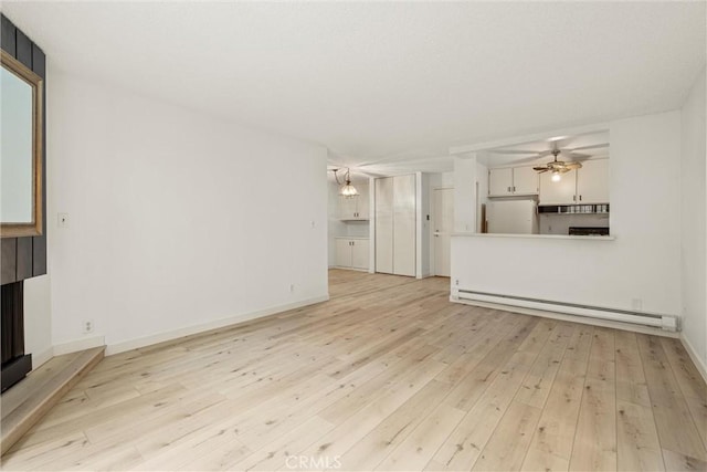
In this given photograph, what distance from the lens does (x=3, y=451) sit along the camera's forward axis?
1.63 meters

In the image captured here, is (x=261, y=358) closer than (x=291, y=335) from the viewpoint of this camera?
Yes

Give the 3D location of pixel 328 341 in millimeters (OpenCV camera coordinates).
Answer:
(-258, 1089, 3291)

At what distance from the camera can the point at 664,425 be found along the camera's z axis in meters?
1.88

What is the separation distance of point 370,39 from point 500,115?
2128 mm

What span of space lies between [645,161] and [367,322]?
368 centimetres

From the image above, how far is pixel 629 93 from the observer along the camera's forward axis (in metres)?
2.99

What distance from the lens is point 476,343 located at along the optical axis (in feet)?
10.6

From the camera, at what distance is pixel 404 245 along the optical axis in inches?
295

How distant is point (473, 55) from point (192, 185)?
2973mm

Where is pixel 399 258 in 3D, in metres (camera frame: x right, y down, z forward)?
(1.10, 0.53, 7.58)

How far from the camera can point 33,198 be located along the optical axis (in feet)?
7.16

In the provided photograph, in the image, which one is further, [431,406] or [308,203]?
[308,203]

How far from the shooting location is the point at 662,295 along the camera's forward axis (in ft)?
11.5

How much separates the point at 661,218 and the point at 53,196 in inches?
234

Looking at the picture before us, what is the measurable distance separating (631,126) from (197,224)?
16.7 feet

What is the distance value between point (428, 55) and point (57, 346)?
374 centimetres

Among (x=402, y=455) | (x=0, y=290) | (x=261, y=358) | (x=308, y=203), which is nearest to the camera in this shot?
(x=402, y=455)

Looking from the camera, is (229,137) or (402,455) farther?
(229,137)

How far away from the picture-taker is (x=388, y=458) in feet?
5.25

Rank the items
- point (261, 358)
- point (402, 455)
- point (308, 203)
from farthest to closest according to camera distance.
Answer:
point (308, 203) → point (261, 358) → point (402, 455)

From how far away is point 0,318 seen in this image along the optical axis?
2.09 m

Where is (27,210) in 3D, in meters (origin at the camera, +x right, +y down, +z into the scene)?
(-2.19, -0.17, 2.12)
